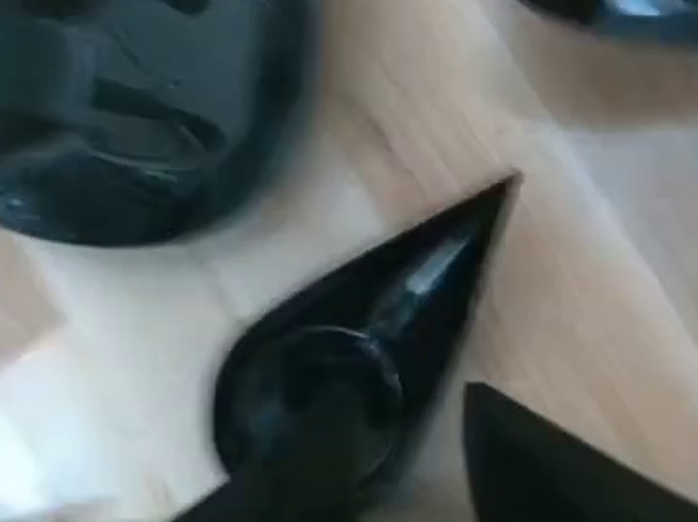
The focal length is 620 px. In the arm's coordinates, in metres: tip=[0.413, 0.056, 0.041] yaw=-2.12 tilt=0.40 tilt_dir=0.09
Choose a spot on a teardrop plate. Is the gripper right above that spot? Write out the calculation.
Teardrop plate: at (363, 338)
Where the gripper would land: (434, 375)
Error right in the image ≈ -0.017 m
Error up in the image ≈ 0.008 m
Image right, in the arm's axes = (cos(yaw), sin(yaw)) = (cos(-2.12), sin(-2.12)) = (-0.522, -0.853)
Image up, in the arm's axes = (-sin(yaw), cos(yaw)) = (0.853, -0.522)
Move = error right × image right + error up × image up = -0.017 × (-0.522, -0.853) + 0.008 × (0.853, -0.522) = (0.016, 0.010) m
Target = tip + move = (0.413, 0.056) + (0.016, 0.010) = (0.429, 0.066) m
Distance to move = √(0.016² + 0.010²) = 0.019 m
Lined up (within 0.02 m)? 0.019 < 0.02, so yes
